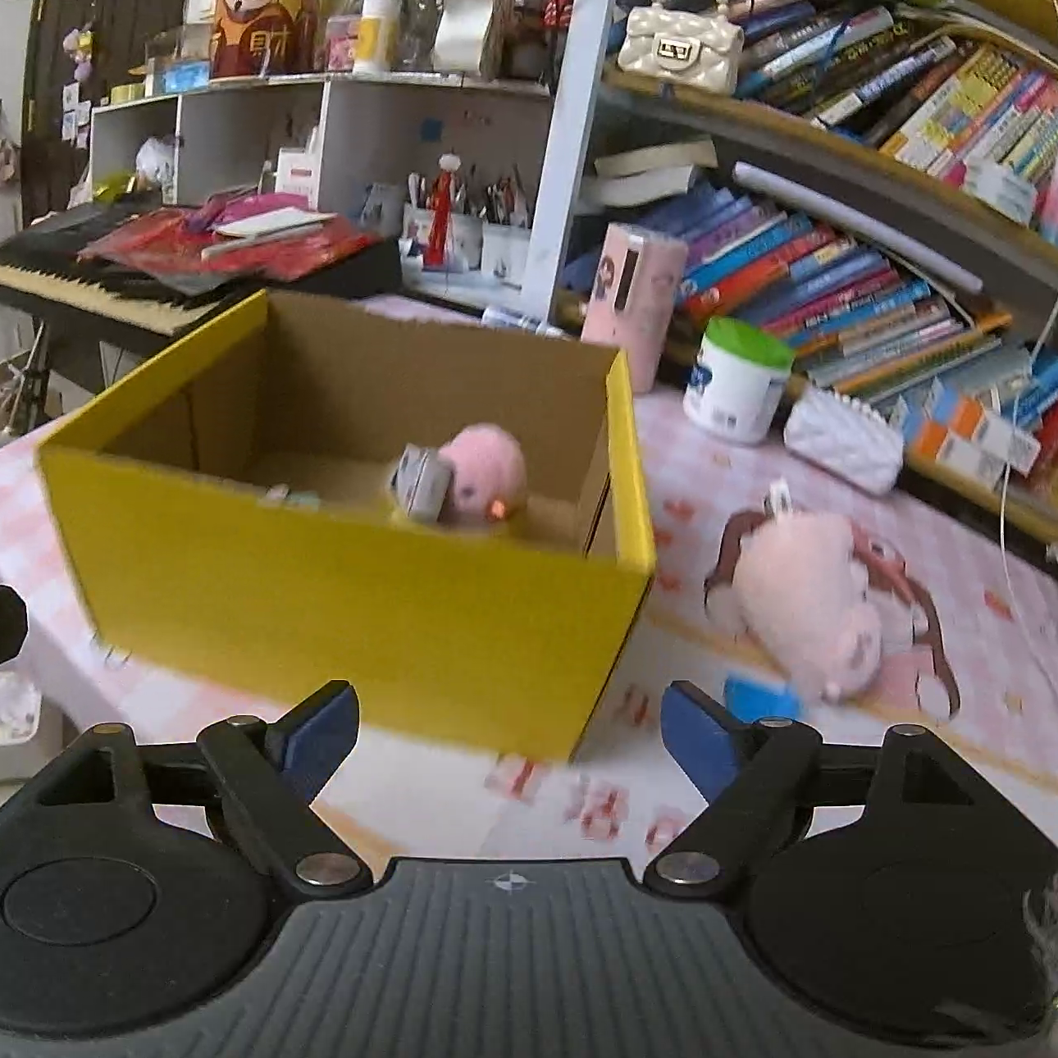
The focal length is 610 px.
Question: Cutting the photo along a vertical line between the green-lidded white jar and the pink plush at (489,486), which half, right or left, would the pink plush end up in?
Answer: Left

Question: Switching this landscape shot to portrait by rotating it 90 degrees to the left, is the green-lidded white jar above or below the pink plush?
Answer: Above

